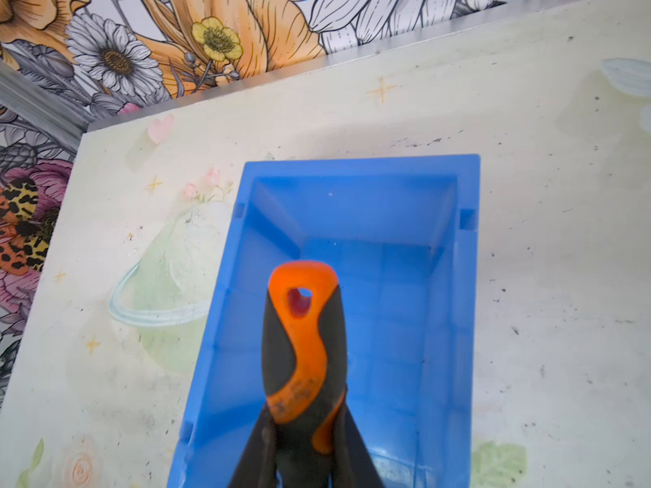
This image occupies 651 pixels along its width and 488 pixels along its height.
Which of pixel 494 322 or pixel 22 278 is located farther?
pixel 22 278

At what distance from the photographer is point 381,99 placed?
32.4cm

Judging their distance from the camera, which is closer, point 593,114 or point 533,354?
point 533,354

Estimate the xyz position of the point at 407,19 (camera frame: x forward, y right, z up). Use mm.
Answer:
(351, 98, 254)

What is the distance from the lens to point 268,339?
0.251 feet

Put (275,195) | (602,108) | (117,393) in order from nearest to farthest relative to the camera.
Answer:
1. (275,195)
2. (602,108)
3. (117,393)

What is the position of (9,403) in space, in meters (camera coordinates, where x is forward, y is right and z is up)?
(0.339, -0.442, -0.208)

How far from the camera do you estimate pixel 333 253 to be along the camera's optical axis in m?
0.280

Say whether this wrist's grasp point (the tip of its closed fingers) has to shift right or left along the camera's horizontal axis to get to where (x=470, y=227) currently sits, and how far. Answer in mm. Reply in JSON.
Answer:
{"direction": "right", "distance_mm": 83}

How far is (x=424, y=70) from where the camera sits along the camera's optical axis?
32.0 cm

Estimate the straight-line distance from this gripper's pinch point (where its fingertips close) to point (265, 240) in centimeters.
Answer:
14.3

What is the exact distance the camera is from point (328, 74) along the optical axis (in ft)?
1.167

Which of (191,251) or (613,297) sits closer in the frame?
(613,297)

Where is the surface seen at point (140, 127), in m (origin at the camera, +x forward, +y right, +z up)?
(0.430, -0.302, 0.176)

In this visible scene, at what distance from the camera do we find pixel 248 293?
20.0 centimetres

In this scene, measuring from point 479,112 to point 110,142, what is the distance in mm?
539

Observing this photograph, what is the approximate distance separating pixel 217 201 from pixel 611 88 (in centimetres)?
40.3

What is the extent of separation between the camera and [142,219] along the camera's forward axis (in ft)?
1.213

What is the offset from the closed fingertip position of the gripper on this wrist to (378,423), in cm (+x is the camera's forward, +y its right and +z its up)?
(13.6, 5.2, -8.6)

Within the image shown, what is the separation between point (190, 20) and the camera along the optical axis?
0.349 metres

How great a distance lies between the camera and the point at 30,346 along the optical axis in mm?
358

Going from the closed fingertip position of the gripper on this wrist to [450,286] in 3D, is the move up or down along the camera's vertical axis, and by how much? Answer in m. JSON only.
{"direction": "up", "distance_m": 0.033}

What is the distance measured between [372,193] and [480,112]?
0.178 metres

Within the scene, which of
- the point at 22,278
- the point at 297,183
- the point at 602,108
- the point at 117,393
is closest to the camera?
the point at 297,183

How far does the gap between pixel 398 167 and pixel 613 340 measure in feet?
0.659

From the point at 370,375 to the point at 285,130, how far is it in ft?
0.918

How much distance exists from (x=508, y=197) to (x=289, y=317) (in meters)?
0.258
